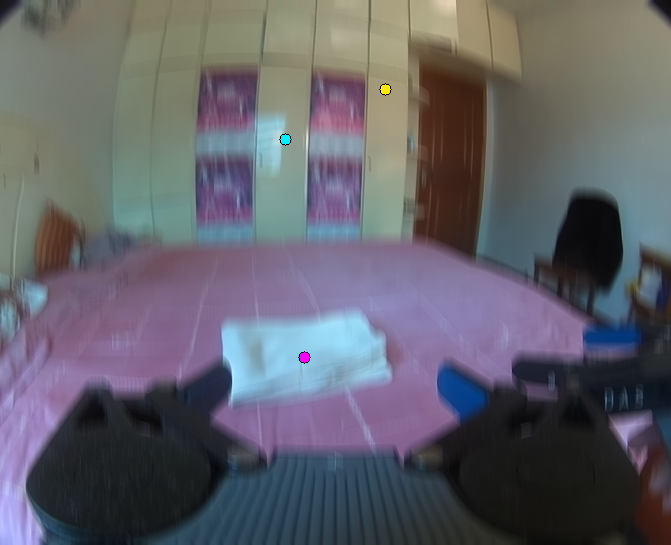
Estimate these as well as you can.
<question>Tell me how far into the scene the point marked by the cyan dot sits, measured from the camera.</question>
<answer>approx. 189.5 centimeters</answer>
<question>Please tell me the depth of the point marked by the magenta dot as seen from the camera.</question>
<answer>approx. 58.2 centimeters</answer>
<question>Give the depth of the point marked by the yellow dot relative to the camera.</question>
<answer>approx. 193.3 centimeters</answer>
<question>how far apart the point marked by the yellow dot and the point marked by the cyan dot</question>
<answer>approx. 84.3 centimeters</answer>
